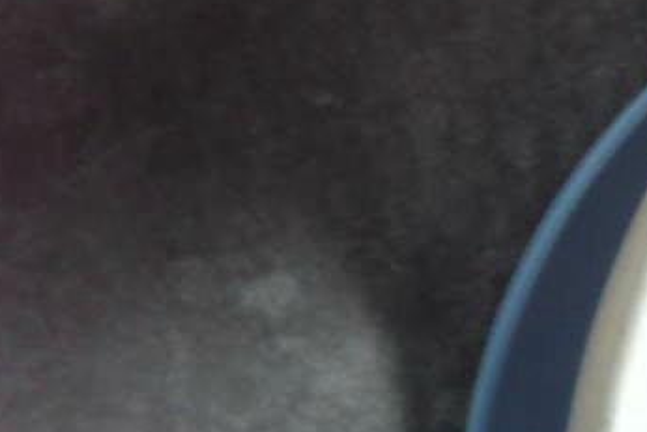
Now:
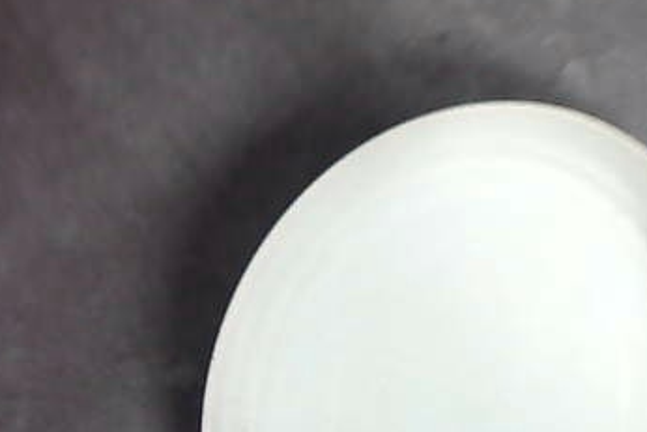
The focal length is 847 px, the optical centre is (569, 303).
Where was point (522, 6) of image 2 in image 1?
out of view
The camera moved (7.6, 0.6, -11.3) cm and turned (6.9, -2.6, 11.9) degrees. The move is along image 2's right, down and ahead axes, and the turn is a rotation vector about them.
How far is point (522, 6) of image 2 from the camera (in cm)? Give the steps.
Match in image 1: out of view, so can't triangulate
Depth by eye ~ 31.0 cm
